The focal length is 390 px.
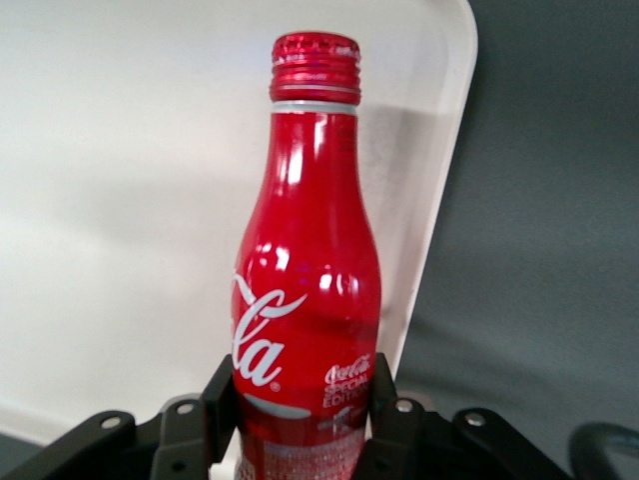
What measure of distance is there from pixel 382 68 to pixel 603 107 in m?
0.101

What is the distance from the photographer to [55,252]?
221 mm

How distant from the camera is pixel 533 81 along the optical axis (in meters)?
0.176

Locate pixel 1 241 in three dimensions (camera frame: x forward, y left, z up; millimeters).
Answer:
(225, 191, -1)

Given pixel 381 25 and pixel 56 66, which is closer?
pixel 381 25

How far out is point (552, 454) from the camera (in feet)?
0.635

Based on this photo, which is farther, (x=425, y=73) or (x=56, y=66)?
(x=56, y=66)

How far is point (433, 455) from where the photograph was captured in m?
0.095

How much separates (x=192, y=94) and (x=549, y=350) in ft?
0.727

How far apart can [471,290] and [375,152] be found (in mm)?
83

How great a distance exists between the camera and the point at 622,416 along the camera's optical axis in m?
0.184

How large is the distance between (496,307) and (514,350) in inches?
0.93

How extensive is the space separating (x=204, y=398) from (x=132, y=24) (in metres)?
0.192

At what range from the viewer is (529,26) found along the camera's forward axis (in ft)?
0.567

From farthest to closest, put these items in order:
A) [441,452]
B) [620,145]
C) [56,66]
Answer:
[56,66], [620,145], [441,452]

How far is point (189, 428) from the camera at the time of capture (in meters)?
0.098

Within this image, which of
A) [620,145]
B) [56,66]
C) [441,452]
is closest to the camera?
[441,452]

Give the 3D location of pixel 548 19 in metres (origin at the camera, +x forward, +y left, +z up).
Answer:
(0.171, -0.101, 0.099)

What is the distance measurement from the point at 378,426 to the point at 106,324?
18.6 centimetres

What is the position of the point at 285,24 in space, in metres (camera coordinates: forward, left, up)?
(0.187, 0.019, 0.106)

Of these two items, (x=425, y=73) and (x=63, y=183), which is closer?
(x=425, y=73)

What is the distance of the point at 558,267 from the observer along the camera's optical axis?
18.3 cm

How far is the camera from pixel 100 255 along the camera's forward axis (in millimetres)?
217
